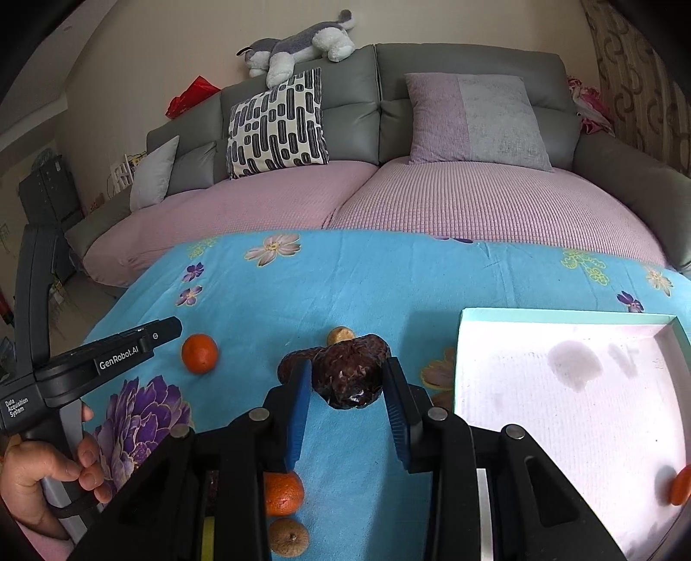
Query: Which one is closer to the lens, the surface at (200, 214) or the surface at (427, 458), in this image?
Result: Of the surface at (200, 214) and the surface at (427, 458), the lower depth value goes to the surface at (427, 458).
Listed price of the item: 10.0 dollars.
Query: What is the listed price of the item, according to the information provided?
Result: The listed price of the item is 10.0 dollars.
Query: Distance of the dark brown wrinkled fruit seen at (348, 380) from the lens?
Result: The z-distance from the camera to the dark brown wrinkled fruit seen at (348, 380) is 4.5 inches.
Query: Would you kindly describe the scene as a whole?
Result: In the foreground, a black gripper holds a dark, wrinkled item over a blue flowered tablecloth on which small orange and brown round objects and a white tray with a teal rim are placed. At the left, a hand holds another black device. Behind the table stands a grey sofa with pink seat covers, several cushions and a plush toy.
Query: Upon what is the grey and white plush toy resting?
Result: The top of the sofa's backrest.
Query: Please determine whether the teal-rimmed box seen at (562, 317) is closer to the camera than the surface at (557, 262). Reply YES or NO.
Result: YES
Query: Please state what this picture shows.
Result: The picture shows a gripper holding a dark brown, wrinkled object above a table covered with a blue flowered cloth, with a sofa in the background.
